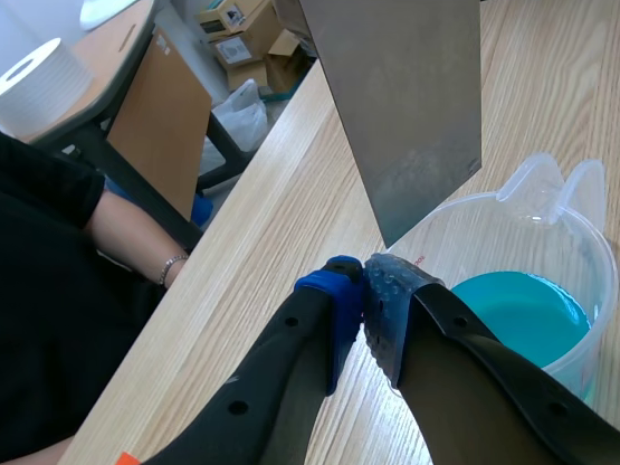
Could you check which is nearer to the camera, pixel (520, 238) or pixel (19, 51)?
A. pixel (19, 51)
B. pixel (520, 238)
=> B
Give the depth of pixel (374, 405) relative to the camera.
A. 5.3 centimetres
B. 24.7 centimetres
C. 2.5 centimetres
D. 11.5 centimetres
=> B
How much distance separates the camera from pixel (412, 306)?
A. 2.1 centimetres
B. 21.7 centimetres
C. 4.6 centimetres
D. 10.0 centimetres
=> D
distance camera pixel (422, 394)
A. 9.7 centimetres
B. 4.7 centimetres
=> A
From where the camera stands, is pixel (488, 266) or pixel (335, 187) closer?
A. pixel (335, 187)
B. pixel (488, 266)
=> B
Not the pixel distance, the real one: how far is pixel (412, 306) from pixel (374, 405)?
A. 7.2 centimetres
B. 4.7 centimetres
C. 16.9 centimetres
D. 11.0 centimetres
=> C
